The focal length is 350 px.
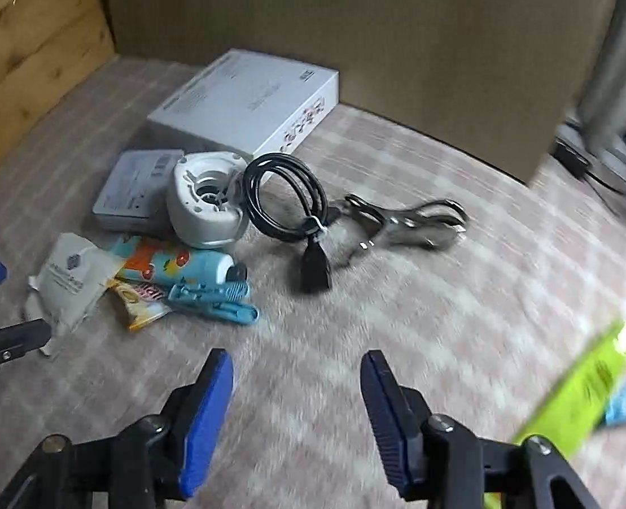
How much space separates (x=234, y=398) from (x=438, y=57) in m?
0.28

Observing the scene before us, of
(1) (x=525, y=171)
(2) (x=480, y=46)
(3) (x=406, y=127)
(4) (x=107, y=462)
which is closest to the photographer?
(4) (x=107, y=462)

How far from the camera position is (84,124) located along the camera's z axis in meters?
0.34

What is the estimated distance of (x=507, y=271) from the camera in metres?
0.22

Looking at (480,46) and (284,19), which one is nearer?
(480,46)

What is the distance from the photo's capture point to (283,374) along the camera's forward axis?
19.3 centimetres

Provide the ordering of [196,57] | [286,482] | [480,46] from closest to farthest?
[286,482], [480,46], [196,57]

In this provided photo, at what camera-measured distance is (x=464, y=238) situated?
0.765 feet

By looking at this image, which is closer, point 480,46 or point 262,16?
point 480,46

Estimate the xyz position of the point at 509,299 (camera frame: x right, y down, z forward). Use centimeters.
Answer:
(13.4, 2.9, 20.8)

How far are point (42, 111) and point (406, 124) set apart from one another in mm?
465

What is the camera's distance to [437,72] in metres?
0.24

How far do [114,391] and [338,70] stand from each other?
31.3 cm

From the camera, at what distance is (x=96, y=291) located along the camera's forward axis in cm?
21.3

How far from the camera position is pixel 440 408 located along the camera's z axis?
0.18m

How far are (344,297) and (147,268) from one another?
13.3 cm

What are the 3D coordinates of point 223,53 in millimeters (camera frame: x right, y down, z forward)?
(-95, -221, 326)

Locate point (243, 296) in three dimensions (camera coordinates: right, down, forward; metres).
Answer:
(-0.042, 0.025, 0.206)

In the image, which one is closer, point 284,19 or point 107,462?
point 107,462

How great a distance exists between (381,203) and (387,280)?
0.06 m

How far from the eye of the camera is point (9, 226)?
10.48 inches

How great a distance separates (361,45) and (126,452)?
30.4cm

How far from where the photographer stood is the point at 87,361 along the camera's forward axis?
19.8 centimetres
